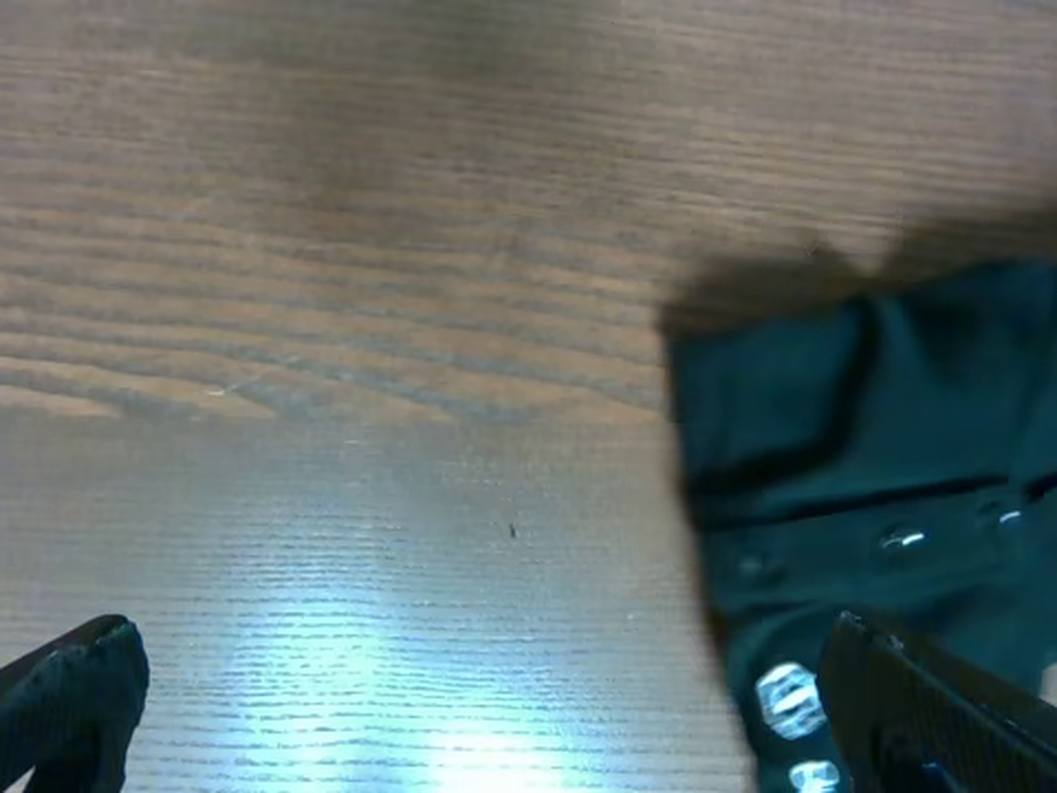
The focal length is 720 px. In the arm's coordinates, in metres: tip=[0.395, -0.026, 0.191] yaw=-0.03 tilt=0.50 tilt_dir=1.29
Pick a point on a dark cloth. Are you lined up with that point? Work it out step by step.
Dark cloth: pixel (932, 430)
Spot straight below the gripper: (415, 490)
Gap right in the picture ≈ 0.205 m
Gap up in the picture ≈ 0.027 m
Picture right, in the arm's axes = (cos(yaw), sin(yaw)) = (cos(-0.03), sin(-0.03)) = (1.000, -0.030)
Picture up, in the arm's axes = (-sin(yaw), cos(yaw)) = (0.030, 1.000)
Move = gap right * picture right + gap up * picture up = 0.205 * (1.000, -0.030) + 0.027 * (0.030, 1.000) = (0.206, 0.021) m
Target = tip + move = (0.395, -0.026) + (0.206, 0.021) = (0.601, -0.005) m
Length of the move = sqrt(0.206^2 + 0.021^2) = 0.207 m
Lined up (within 0.02 m)? 0.207 >= 0.02, so no
